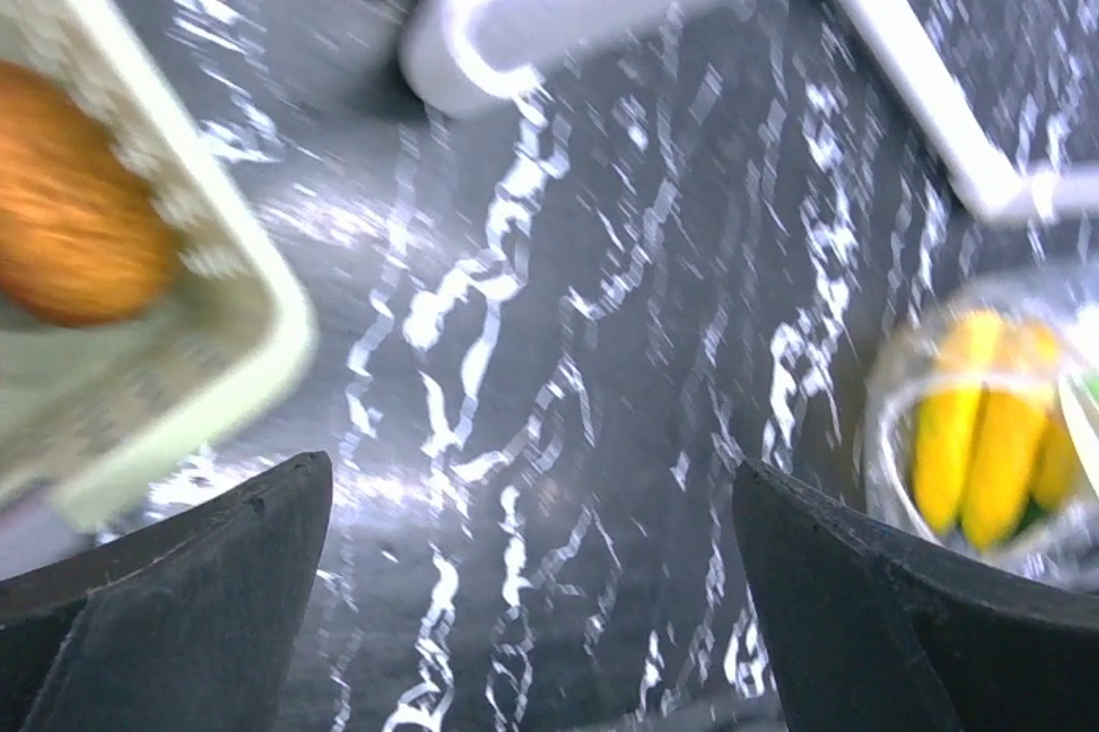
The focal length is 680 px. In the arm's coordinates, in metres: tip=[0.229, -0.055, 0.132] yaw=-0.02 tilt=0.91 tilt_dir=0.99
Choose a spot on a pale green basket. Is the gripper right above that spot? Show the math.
Pale green basket: at (224, 337)
Going straight down, the gripper lands at: (346, 395)
Error right in the picture ≈ -0.049 m
Error up in the picture ≈ 0.026 m
Picture right, in the arm's axes = (cos(yaw), sin(yaw)) = (cos(-0.02), sin(-0.02)) = (1.000, -0.020)
Picture up, in the arm's axes = (-sin(yaw), cos(yaw)) = (0.020, 1.000)
Move = error right × picture right + error up × picture up = -0.049 × (1.000, -0.020) + 0.026 × (0.020, 1.000) = (-0.048, 0.027) m
New position = tip + move = (0.229, -0.055) + (-0.048, 0.027) = (0.181, -0.028) m
Distance to move = √((-0.048)² + 0.027²) = 0.055 m
Lined up (within 0.02 m)? 0.055 ≥ 0.02, so no
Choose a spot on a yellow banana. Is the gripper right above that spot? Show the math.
Yellow banana: at (1016, 410)
Going straight down, the gripper lands at: (346, 395)
Error right in the picture ≈ 0.396 m
Error up in the picture ≈ -0.036 m
Picture right, in the arm's axes = (cos(yaw), sin(yaw)) = (cos(-0.02), sin(-0.02)) = (1.000, -0.020)
Picture up, in the arm's axes = (-sin(yaw), cos(yaw)) = (0.020, 1.000)
Move = error right × picture right + error up × picture up = 0.396 × (1.000, -0.020) + (-0.036) × (0.020, 1.000) = (0.395, -0.044) m
New position = tip + move = (0.229, -0.055) + (0.395, -0.044) = (0.624, -0.099) m
Distance to move = √(0.395² + (-0.044)²) = 0.397 m
Lined up (within 0.02 m)? 0.397 ≥ 0.02, so no
